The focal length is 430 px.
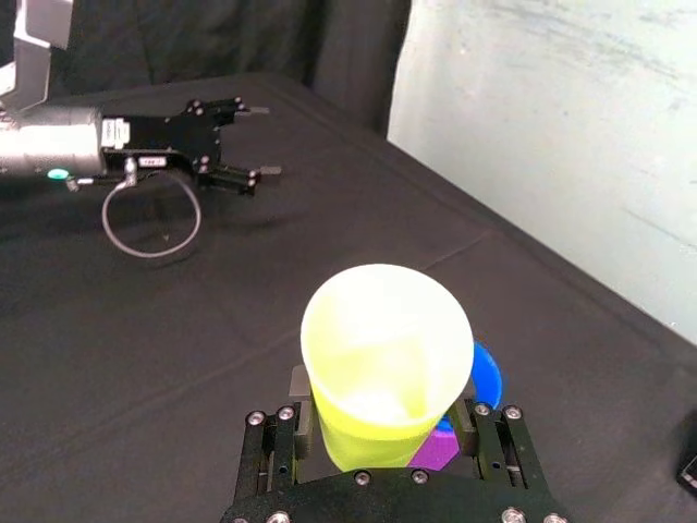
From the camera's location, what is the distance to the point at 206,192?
1.688 ft

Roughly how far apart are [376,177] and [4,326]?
42.4cm

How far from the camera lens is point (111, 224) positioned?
0.453 m

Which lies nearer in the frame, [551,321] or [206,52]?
[551,321]

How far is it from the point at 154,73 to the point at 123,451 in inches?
26.16

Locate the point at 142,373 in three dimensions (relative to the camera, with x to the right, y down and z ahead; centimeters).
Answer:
(-16.3, 8.1, 32.9)

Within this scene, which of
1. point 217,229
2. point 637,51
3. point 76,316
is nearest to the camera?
point 76,316

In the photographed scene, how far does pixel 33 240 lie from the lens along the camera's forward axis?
426 millimetres

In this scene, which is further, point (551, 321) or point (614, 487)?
point (551, 321)

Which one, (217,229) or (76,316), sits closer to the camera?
(76,316)

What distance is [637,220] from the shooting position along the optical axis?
64.8cm

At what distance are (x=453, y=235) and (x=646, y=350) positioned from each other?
21.7 centimetres

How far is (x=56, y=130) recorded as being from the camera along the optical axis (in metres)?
0.335

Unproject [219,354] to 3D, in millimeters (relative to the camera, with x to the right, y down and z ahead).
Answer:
(-108, 70, 348)

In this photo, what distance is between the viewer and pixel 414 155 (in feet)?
3.330

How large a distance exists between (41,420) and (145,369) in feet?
0.233

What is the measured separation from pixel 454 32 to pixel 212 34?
44.5cm

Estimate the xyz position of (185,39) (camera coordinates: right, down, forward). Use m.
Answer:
(-0.284, -0.389, 0.723)

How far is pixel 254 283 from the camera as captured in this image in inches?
16.13

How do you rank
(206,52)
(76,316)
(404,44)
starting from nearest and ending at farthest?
(76,316) → (206,52) → (404,44)

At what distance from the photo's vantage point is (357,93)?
33.47 inches

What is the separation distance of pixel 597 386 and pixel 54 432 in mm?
414

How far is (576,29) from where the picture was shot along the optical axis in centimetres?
63.4
